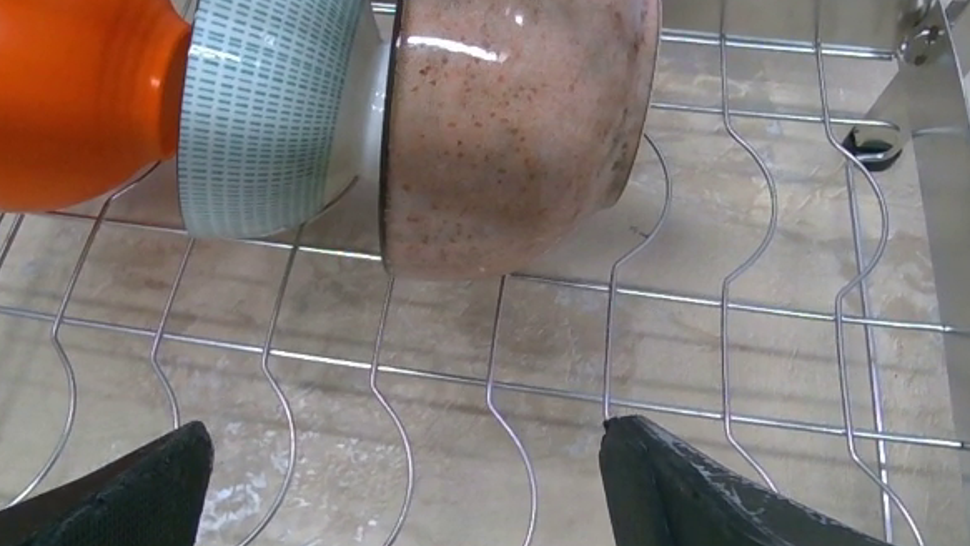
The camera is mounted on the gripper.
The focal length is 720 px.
[request] Check whether the end effector's approach axis comes within 40 millimeters of the tan speckled bowl at column 529, row 9.
[reply] No.
[request] Check whether the end effector's approach axis comes within 50 millimeters of the orange bowl at column 49, row 50.
[reply] No.
[request] Check whether the end effector's approach axis comes within 20 millimeters of the teal bowl at column 290, row 52.
[reply] No.
[request] Please report the left/right offset of the rack at column 764, row 308 from the gripper. (in mm) A rough figure will do.
[reply] Right by 134 millimeters.
[request] Would the hand remain short of the orange bowl at column 49, row 50 following a 300 millimeters forward move along its axis?
[reply] No.
[request] What distance along the pointing axis separates the jaws from the tan speckled bowl at column 529, row 9? (in mm) A rough figure will do.
[reply] 80 millimeters.
